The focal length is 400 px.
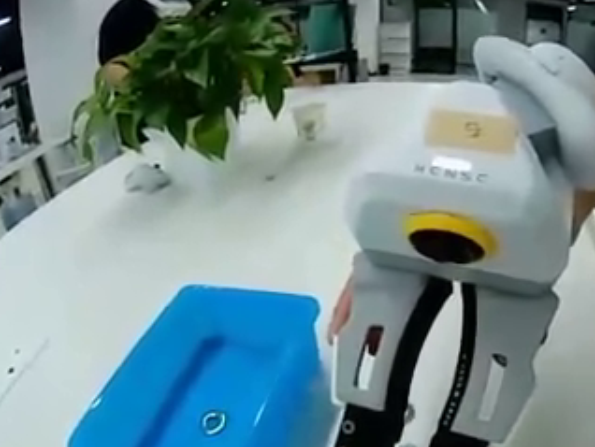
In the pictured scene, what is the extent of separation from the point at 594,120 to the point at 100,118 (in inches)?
24.91

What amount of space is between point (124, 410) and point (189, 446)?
2.07 inches

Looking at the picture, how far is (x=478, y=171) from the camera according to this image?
95mm

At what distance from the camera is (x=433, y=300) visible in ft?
0.508

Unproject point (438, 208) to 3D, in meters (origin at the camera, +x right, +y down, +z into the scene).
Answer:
(0.037, -0.005, 0.100)

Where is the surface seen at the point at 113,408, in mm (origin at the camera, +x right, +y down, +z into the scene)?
(-132, 113, 225)

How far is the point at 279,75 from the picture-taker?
61.3 centimetres

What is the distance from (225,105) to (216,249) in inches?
9.41

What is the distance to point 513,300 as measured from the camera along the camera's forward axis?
0.132m

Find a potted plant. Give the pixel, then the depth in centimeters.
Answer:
(191, 72), 51.4 centimeters

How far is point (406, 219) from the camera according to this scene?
0.356 feet

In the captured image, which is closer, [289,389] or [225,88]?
[289,389]

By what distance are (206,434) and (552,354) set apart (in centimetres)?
26.4

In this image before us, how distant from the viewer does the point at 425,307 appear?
15.3cm

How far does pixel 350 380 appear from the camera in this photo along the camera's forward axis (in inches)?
5.80

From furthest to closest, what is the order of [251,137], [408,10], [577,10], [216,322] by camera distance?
[408,10], [577,10], [251,137], [216,322]

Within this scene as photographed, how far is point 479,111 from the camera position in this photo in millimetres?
106

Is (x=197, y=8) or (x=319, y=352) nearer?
(x=319, y=352)
